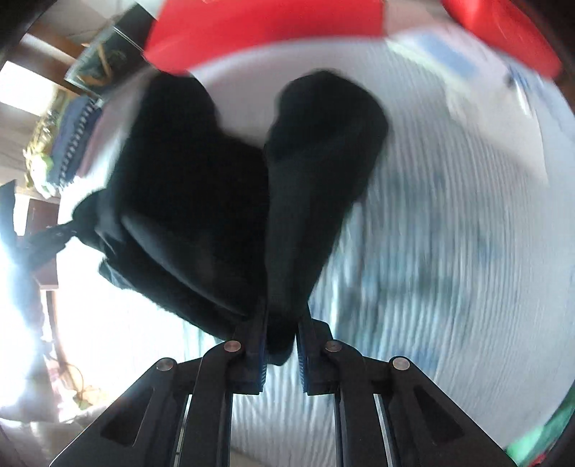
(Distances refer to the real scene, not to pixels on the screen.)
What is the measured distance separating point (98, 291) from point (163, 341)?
0.611 feet

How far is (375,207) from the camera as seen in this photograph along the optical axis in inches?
7.30

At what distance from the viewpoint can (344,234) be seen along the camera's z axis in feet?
0.61

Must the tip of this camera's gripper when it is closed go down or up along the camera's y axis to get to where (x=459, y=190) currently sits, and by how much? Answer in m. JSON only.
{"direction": "up", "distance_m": 0.087}

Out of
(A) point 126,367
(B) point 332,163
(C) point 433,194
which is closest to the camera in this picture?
(B) point 332,163

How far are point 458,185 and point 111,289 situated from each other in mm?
488

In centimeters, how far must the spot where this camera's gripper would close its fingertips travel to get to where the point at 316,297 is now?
6.8

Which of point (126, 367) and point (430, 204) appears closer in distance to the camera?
point (430, 204)

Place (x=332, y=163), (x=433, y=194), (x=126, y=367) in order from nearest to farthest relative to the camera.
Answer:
(x=332, y=163) → (x=433, y=194) → (x=126, y=367)

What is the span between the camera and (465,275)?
160 mm

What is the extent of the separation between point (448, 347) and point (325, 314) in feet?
0.45

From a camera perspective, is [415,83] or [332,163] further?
[415,83]

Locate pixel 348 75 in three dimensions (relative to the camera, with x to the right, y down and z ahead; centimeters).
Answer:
(7.3, -19.2, 19.4)

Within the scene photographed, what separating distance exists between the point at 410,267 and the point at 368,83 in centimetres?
20.1

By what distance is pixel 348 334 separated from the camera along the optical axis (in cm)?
17.9

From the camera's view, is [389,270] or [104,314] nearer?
[389,270]

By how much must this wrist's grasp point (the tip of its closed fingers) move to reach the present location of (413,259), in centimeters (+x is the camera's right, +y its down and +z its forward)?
(11.3, -2.1, 4.5)

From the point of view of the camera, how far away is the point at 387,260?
17.9cm

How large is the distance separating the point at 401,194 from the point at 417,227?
1.32 inches

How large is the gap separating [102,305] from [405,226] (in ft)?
1.53

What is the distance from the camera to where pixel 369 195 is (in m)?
0.19

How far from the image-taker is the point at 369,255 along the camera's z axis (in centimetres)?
18.1

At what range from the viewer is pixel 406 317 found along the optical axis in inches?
6.73

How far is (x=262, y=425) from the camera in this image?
0.20m

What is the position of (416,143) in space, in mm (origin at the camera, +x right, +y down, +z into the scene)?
(129, -97, 174)

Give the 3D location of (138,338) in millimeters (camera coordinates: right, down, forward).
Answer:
(-218, 142, 252)

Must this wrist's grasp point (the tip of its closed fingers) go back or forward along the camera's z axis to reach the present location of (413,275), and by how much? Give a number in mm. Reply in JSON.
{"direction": "forward", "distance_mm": 44}
